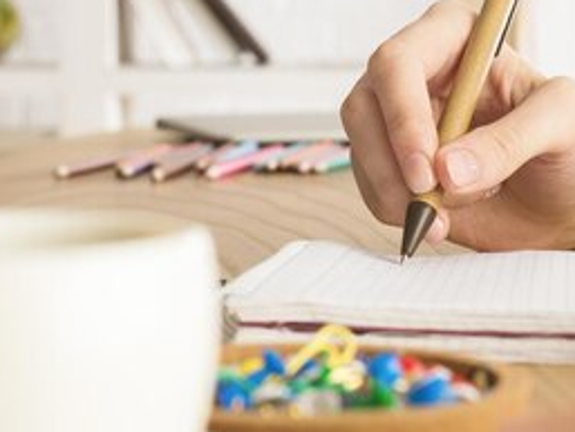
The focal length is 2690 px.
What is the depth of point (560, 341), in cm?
93.3
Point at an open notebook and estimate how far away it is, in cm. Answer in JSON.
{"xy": [484, 301], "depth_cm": 96.3}
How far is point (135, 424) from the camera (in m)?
0.667
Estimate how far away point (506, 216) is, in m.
1.257
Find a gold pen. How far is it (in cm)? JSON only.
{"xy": [470, 83], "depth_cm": 115.7}
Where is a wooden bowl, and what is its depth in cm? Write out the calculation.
Pixel: (388, 428)
Opposite edges: (211, 424), (520, 410)
Apparent size = √((520 − 211)² + (424 − 410)²) = 309 px
True size ≈ 8.8 cm
Depth = focal length × true size ÷ apparent size = 2690 × 8.8 ÷ 309 = 76.6 cm
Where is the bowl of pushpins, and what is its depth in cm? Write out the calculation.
Pixel: (368, 406)
Opposite edges: (215, 388), (520, 410)
Apparent size = √((520 − 215)² + (410 − 388)²) = 306 px
True size ≈ 9.0 cm
Depth = focal length × true size ÷ apparent size = 2690 × 9.0 ÷ 306 = 79.1 cm
